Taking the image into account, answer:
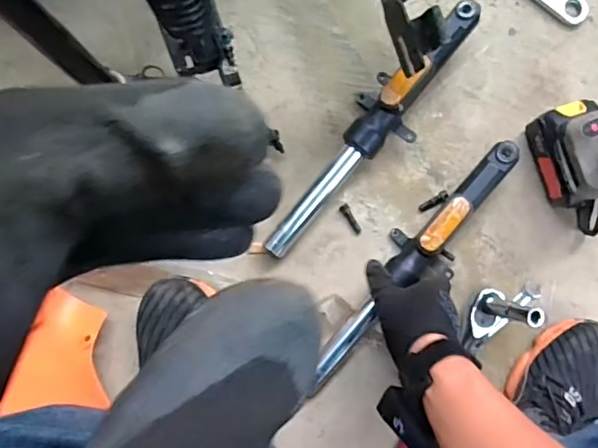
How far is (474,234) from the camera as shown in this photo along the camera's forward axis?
616mm

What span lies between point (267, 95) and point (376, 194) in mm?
168

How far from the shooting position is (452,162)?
622mm

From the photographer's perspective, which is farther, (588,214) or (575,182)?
(588,214)

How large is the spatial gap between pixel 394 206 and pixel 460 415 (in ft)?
0.976

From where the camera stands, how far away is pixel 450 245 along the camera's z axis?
0.611 meters

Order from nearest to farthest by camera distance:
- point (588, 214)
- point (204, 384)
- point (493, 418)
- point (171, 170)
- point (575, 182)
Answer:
1. point (204, 384)
2. point (171, 170)
3. point (493, 418)
4. point (575, 182)
5. point (588, 214)

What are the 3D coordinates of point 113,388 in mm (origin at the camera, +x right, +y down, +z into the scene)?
(-190, 171, 582)

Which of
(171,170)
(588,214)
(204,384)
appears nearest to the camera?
(204,384)

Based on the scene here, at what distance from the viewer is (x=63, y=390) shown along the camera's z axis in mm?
557

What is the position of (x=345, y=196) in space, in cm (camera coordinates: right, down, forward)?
(5.4, -3.2, 61.5)

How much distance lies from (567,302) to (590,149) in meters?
0.197

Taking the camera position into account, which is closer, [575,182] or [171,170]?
[171,170]

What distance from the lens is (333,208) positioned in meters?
0.611

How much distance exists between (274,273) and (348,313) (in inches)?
3.70

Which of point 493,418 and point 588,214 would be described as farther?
point 588,214

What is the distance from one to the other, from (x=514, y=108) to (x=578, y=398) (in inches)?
13.40

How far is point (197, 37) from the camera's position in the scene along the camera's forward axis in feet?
1.516

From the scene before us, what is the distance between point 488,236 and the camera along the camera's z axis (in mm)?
617

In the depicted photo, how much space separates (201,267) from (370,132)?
0.236 metres

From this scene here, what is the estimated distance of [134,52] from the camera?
61.3 cm

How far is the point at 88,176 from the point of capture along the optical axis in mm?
89

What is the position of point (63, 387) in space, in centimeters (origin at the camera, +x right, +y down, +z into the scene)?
(-22.8, 16.0, 55.8)
